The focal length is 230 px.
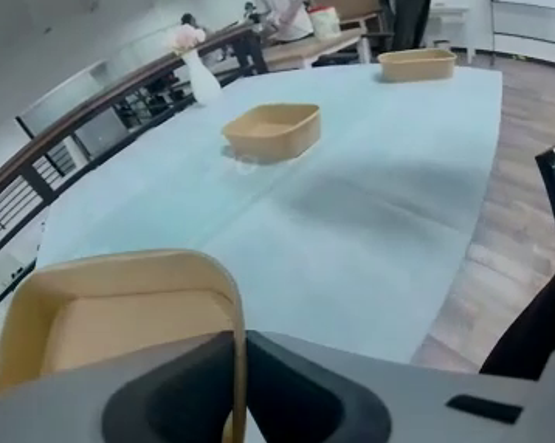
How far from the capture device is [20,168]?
0.565 metres

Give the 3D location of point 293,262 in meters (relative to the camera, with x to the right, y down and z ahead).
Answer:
(0.015, 0.038, 0.216)

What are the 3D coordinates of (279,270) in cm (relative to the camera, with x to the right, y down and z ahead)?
(0.3, 4.5, 21.4)

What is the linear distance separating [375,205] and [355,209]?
0.021 metres

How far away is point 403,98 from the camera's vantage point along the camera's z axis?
0.389m

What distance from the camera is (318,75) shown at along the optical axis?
63.8 cm

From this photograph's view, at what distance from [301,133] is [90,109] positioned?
91.5cm

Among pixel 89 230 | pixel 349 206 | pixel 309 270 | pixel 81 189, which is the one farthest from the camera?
pixel 81 189

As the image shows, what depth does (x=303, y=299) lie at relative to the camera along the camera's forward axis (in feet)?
0.617

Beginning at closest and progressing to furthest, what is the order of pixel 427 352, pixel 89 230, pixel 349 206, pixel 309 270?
pixel 427 352 → pixel 309 270 → pixel 349 206 → pixel 89 230

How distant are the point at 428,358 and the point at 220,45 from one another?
1.313 m

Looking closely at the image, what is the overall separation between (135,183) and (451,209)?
1.825ft

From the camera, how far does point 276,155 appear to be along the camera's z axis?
32.9 centimetres

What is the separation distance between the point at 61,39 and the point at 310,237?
6595mm

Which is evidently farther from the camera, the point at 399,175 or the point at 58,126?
the point at 58,126

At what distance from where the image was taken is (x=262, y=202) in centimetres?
29.0

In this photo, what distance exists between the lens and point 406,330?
0.490ft

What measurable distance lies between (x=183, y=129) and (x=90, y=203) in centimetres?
35.2

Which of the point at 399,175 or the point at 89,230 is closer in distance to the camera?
the point at 399,175

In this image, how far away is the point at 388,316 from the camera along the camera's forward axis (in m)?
0.160

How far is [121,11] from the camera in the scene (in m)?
3.454

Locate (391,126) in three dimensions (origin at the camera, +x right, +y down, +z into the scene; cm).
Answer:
(17.7, -14.2, 33.4)

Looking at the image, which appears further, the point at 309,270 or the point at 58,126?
the point at 58,126
